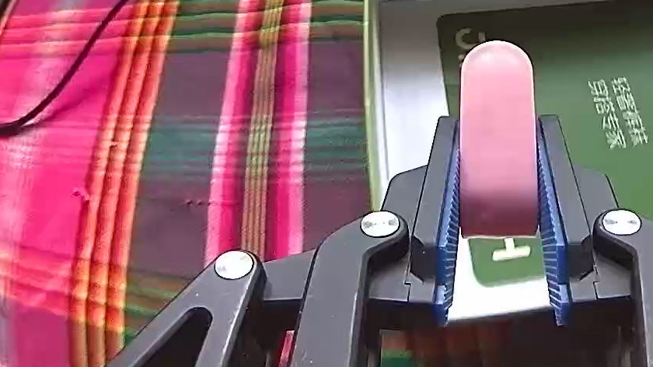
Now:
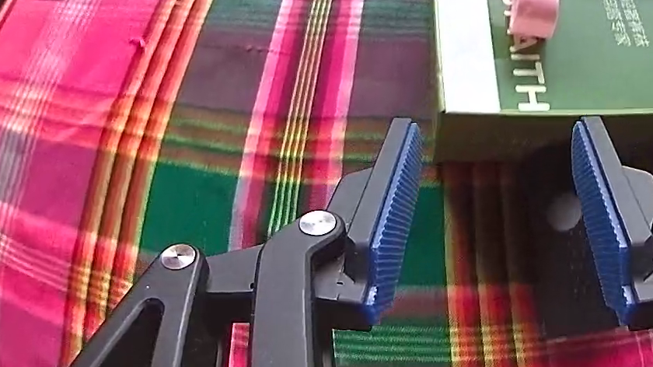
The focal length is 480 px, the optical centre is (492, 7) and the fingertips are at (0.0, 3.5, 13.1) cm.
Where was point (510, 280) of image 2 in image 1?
out of view
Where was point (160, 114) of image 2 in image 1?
[116, 281]
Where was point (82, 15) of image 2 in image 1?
[27, 159]
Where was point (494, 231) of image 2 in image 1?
out of view
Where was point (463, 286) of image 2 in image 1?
out of view
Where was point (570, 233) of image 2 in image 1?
out of view
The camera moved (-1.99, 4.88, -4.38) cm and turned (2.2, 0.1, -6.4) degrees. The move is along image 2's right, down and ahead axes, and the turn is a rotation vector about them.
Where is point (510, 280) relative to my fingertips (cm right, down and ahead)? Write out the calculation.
In image 1: out of view, so can't triangulate
Depth by eye: about 14.3 cm
Right of the camera: about 0.6 cm
Down from the camera: about 9.2 cm
Offset = (right, down, depth) - fingertips = (0.6, 9.2, 14.3) - (0.0, 3.5, 13.1) = (0.6, 5.7, 1.2) cm
If I closed now, would that point be between the fingertips? no
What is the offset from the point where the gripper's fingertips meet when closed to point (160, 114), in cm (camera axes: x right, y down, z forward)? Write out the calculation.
In image 1: (116, 281)
Lens distortion: too large to triangulate
Depth by eye: about 15.8 cm
Right of the camera: about -13.5 cm
Down from the camera: about 4.4 cm
Offset = (right, down, depth) - fingertips = (-13.5, 4.4, 15.8) - (0.0, 3.5, 13.1) = (-13.5, 0.9, 2.7) cm
If I closed now, would that point be between the fingertips? no
